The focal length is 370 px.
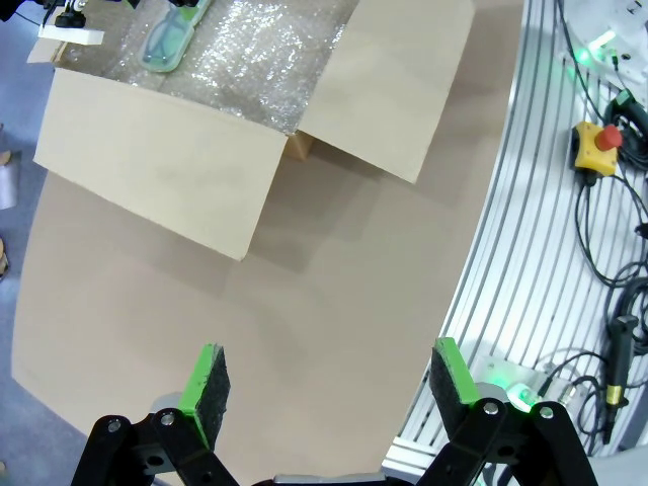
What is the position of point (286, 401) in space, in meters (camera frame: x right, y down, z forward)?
(-0.044, 0.181, 0.409)

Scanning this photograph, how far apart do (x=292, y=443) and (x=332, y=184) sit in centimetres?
31.6

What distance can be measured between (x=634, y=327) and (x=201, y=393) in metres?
0.68

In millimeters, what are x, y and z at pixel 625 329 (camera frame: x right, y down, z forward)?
(518, 139, 467)

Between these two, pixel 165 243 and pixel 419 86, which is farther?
pixel 165 243

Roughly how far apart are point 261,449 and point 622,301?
65.9 centimetres

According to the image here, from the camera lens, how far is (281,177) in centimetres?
41.8

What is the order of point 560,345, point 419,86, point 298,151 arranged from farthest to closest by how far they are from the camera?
point 560,345 > point 298,151 > point 419,86

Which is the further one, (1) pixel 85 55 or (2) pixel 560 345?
(2) pixel 560 345

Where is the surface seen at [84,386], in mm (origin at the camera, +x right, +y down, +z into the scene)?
(-343, 198, 424)

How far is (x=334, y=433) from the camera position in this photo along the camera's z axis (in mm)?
405

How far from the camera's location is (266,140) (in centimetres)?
32.2

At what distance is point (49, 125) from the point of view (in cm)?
35.3

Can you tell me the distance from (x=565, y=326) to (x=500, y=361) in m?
0.14

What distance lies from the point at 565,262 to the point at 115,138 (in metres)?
0.68

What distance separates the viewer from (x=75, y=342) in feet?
1.40

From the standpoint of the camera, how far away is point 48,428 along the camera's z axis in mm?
1128

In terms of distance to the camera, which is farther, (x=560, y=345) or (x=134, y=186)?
(x=560, y=345)

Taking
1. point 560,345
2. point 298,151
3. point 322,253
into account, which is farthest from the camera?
point 560,345

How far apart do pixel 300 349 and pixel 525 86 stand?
0.58 meters

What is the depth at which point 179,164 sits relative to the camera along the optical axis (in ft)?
1.11

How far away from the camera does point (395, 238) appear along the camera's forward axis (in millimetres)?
409

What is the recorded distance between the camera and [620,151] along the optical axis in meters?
0.52
